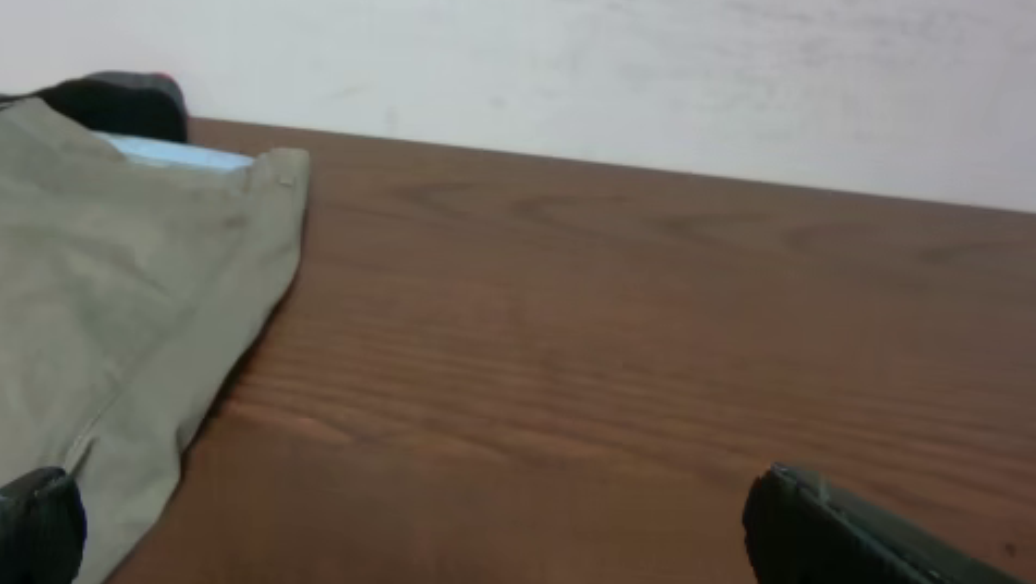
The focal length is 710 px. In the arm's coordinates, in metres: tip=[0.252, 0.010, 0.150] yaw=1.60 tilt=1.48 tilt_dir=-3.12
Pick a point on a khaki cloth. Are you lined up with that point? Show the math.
Khaki cloth: at (1, 293)
Where the gripper would land if it went straight down: below the picture
Offset right in the picture: about -0.176 m
Offset up in the picture: about 0.194 m
Picture right, in the arm's axes = (cos(yaw), sin(yaw)) = (cos(1.60), sin(1.60)) = (-0.029, 1.000)
Picture up, in the arm's axes = (-sin(yaw), cos(yaw)) = (-1.000, -0.029)
Move = offset right * picture right + offset up * picture up = -0.176 * (-0.029, 1.000) + 0.194 * (-1.000, -0.029) = (-0.189, -0.182) m
Target = tip + move = (0.252, 0.010) + (-0.189, -0.182) = (0.063, -0.172) m
Length of the move = sqrt((-0.189)^2 + (-0.182)^2) = 0.262 m
Lined up (within 0.02 m)? 0.262 >= 0.02, so no
